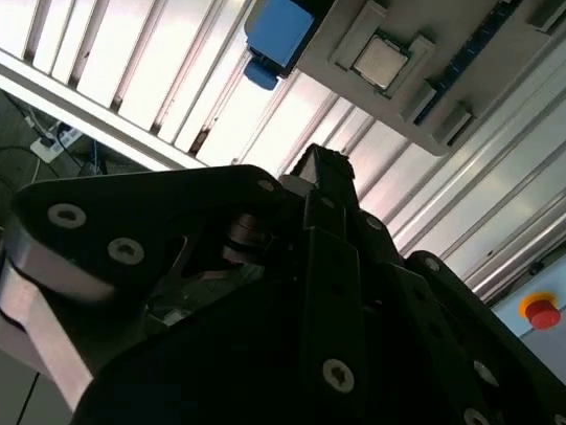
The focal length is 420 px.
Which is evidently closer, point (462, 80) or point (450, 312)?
point (450, 312)

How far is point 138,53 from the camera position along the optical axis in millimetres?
352

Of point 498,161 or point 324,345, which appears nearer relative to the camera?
point 324,345

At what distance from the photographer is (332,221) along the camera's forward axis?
114 mm

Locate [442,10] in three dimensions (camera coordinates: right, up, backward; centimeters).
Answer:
(12.1, 15.4, -30.6)

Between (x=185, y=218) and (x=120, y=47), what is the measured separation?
0.32m

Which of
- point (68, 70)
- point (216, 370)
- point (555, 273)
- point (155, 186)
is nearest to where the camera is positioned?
point (216, 370)

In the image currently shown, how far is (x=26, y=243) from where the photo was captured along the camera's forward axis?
2.70 inches

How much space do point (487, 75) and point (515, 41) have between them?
0.03 m

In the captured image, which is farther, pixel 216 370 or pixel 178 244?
pixel 178 244

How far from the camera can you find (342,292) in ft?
0.28

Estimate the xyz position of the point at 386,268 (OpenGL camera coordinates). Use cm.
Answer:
(2.6, -1.4, -10.2)

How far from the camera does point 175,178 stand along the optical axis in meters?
0.10

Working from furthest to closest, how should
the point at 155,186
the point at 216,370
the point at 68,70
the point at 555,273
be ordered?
the point at 555,273 > the point at 68,70 > the point at 155,186 > the point at 216,370

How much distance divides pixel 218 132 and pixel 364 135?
0.443 feet

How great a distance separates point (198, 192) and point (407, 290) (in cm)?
5.3

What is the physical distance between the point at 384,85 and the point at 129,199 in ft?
0.94

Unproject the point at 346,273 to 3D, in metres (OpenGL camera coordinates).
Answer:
(0.014, -0.013, -0.090)

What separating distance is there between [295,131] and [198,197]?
0.29m

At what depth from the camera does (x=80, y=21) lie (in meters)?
0.34

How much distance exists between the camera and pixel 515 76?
329 mm

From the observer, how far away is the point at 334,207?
0.12 meters

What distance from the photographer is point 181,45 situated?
13.59 inches
